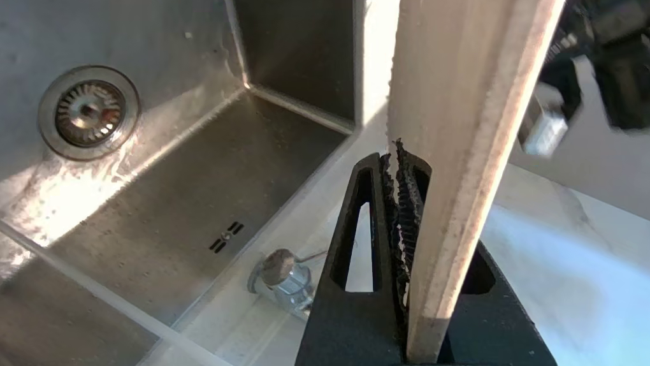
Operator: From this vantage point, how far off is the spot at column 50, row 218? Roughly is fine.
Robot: about 50 cm
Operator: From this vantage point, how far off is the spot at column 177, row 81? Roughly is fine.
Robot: about 58 cm
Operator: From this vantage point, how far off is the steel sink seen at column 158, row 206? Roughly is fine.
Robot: about 55 cm
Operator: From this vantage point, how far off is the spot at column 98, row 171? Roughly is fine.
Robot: about 53 cm
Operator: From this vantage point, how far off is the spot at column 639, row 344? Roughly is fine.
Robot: about 50 cm
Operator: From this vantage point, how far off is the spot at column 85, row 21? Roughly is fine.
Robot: about 45 cm
